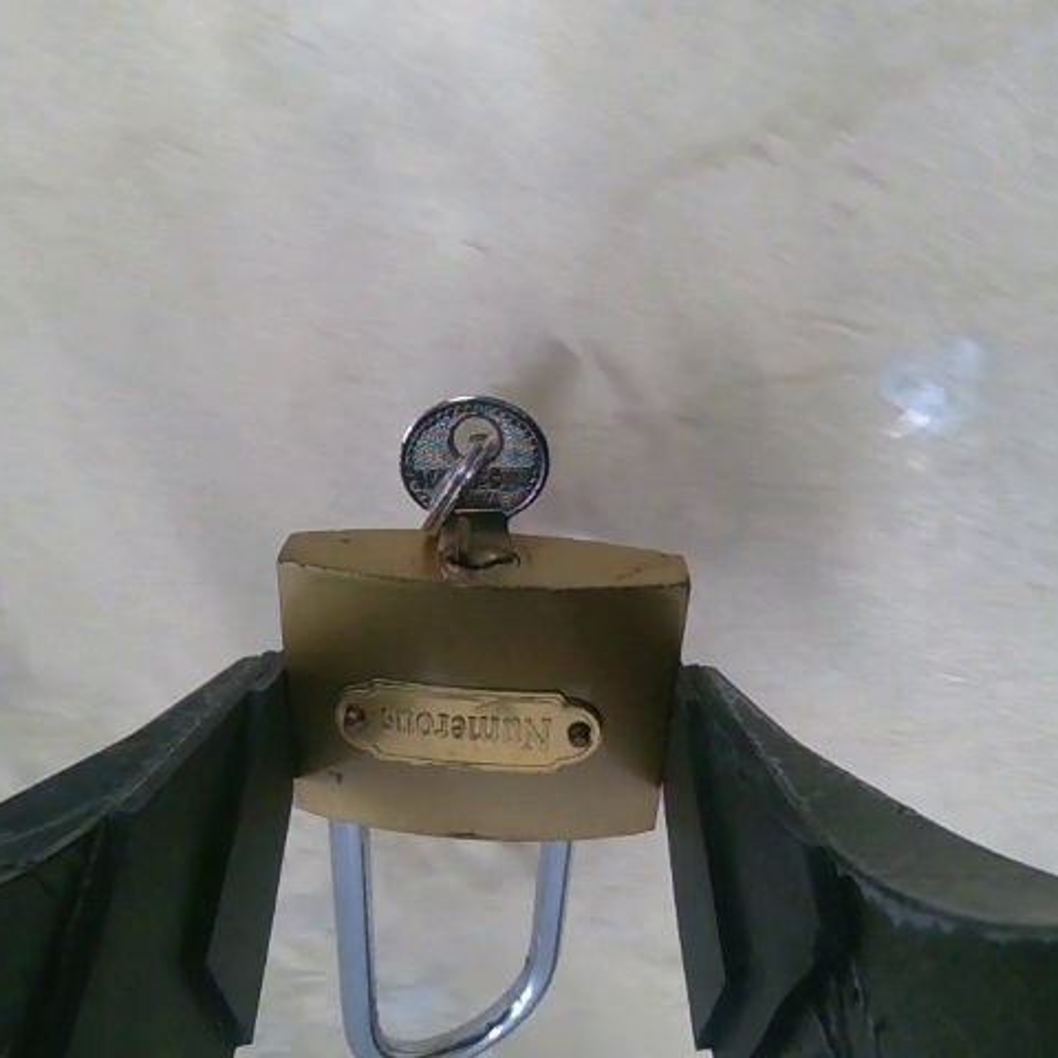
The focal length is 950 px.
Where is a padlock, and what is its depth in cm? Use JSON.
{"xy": [477, 640], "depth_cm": 12.8}
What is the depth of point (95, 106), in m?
0.187
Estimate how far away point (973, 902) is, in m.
0.064
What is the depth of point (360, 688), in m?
0.131
